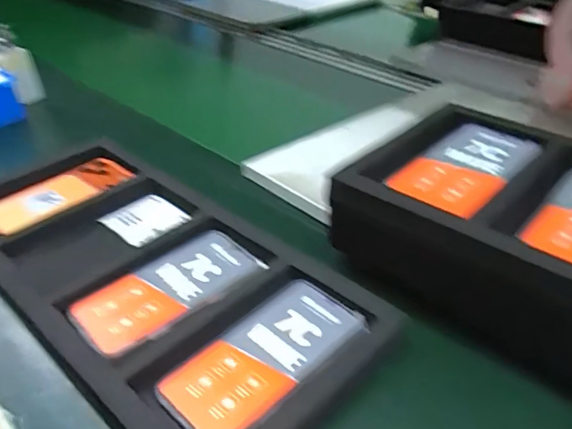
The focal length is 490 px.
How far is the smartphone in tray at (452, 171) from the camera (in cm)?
44.3
